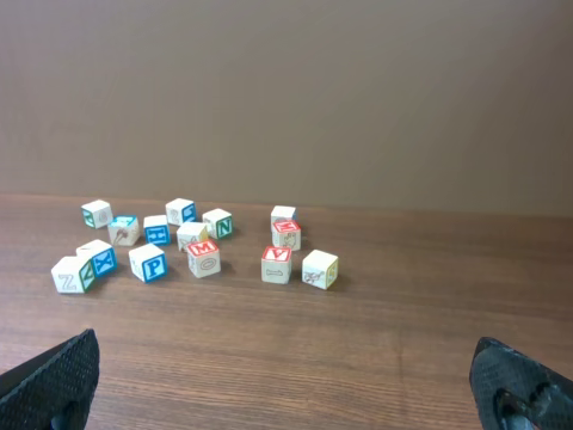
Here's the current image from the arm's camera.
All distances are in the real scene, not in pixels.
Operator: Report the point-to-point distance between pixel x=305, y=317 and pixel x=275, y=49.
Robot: about 36.5 cm
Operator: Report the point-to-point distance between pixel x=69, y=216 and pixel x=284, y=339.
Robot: about 42.6 cm
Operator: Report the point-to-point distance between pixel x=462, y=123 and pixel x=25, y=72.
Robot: about 66.1 cm
